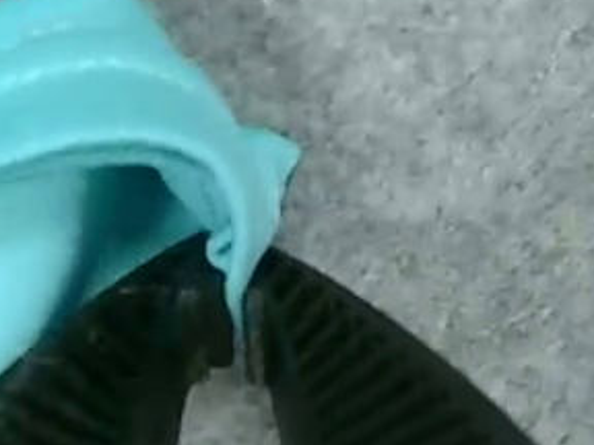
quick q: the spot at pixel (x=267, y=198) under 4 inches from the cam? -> no
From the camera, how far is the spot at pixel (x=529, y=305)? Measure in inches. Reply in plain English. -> The spot at pixel (x=529, y=305) sits about 5.7 inches away.
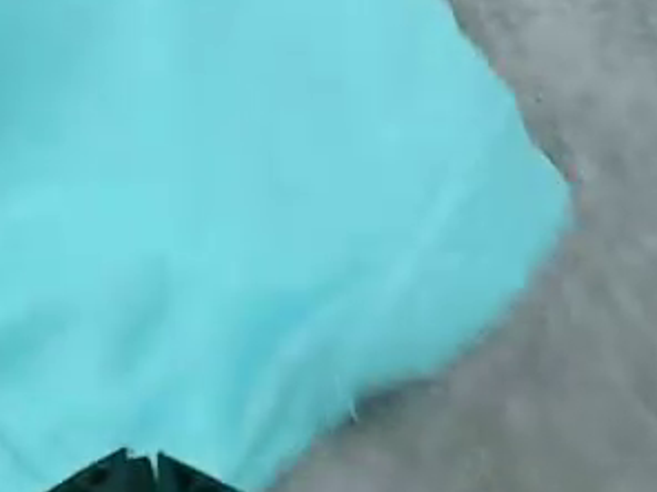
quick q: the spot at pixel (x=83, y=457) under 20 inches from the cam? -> yes
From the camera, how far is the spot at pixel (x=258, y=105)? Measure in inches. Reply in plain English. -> The spot at pixel (x=258, y=105) sits about 8.2 inches away.
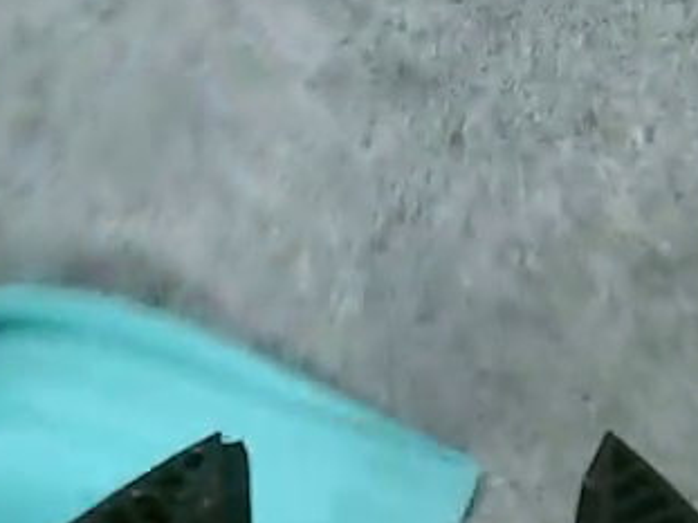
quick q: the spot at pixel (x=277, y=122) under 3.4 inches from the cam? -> no
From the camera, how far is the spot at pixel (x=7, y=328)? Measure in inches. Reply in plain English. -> The spot at pixel (x=7, y=328) sits about 6.3 inches away.
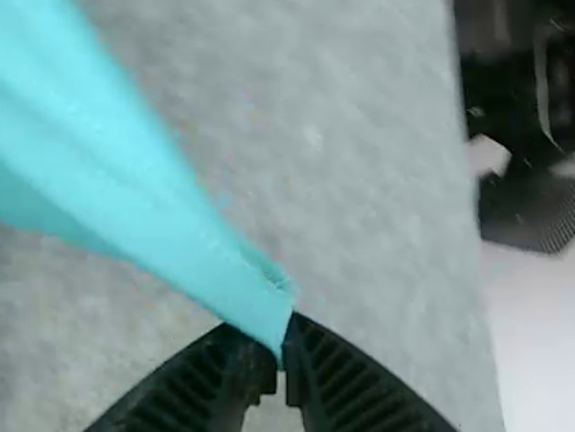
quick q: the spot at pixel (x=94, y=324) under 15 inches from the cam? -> yes
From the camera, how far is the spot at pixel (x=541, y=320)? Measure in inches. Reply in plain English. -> The spot at pixel (x=541, y=320) sits about 30.7 inches away.
